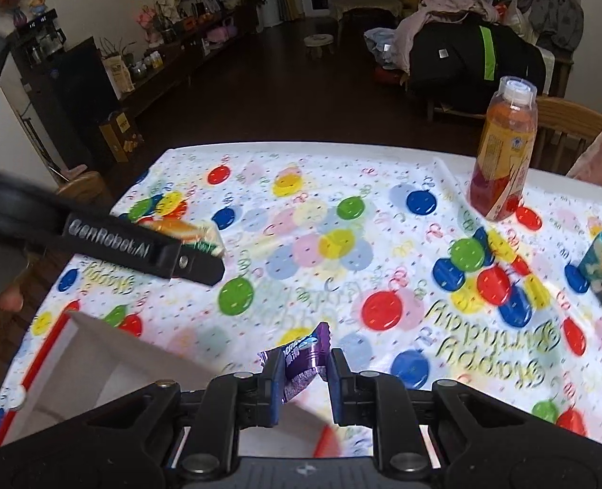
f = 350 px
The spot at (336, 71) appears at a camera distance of 2.544 metres.
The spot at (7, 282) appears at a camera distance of 0.123 metres.
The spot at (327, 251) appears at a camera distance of 0.428 metres.
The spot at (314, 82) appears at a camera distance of 2.450 metres.
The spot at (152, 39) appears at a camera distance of 2.625 metres.
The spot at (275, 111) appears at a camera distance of 2.204 metres.
